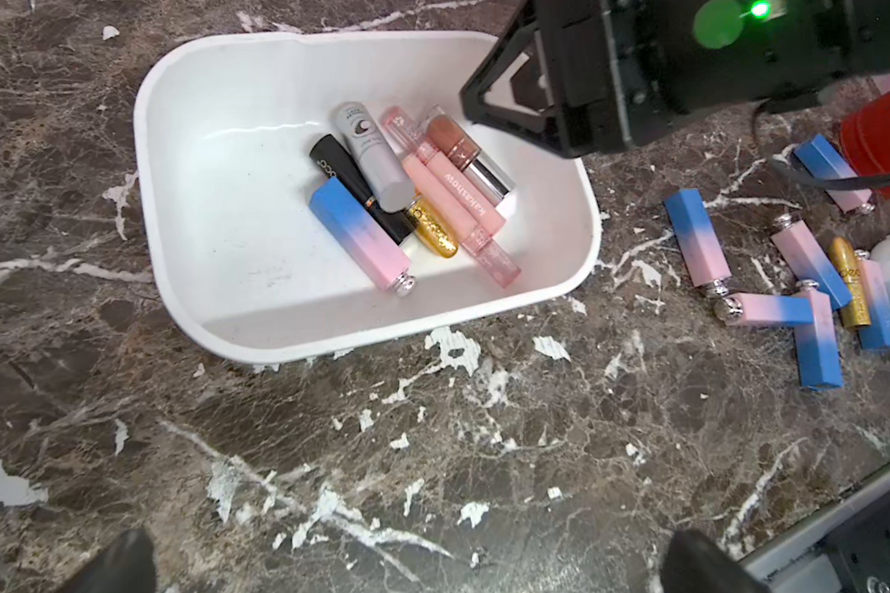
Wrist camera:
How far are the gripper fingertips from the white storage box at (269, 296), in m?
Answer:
0.231
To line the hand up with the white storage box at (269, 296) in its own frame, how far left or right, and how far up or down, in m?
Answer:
left by 0.080 and down by 0.073
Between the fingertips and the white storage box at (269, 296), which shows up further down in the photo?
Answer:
the fingertips
